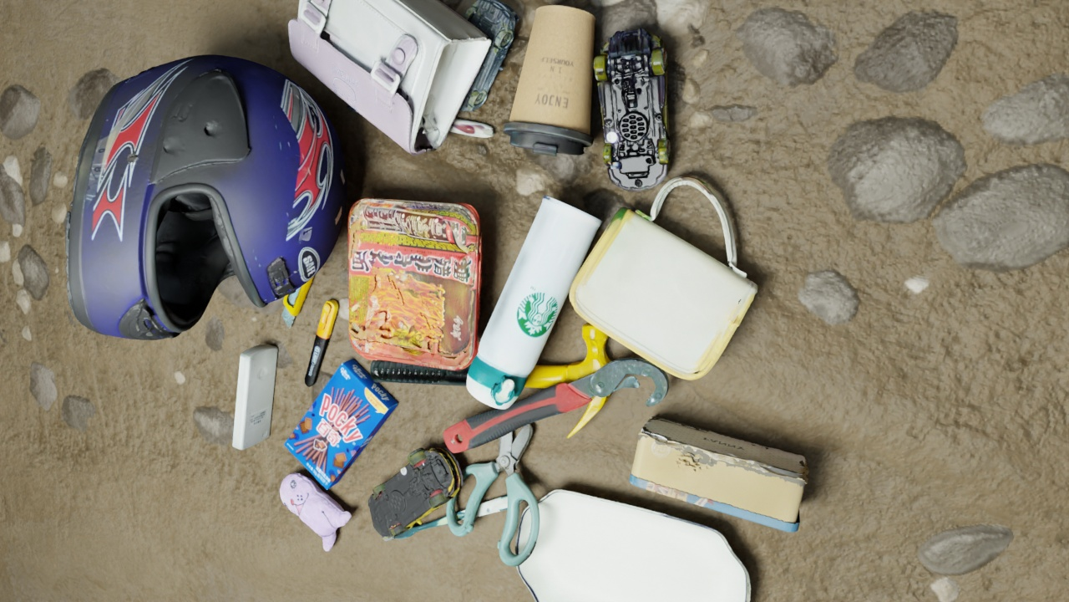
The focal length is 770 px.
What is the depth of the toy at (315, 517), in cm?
100.9
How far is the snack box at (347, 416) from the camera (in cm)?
97.7
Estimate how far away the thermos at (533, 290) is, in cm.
80.6
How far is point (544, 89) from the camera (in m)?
0.727
